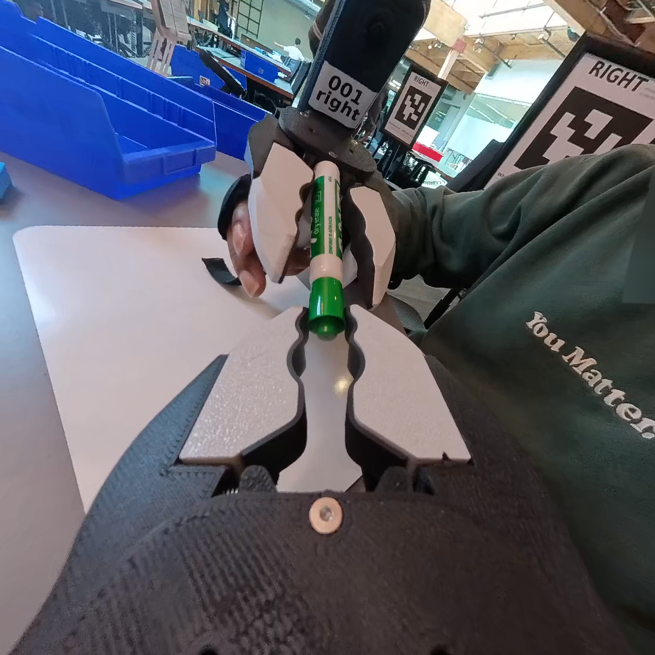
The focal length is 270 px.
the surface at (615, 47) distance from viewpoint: 50 cm
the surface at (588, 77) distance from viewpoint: 53 cm
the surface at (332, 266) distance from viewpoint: 13 cm
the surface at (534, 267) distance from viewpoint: 29 cm
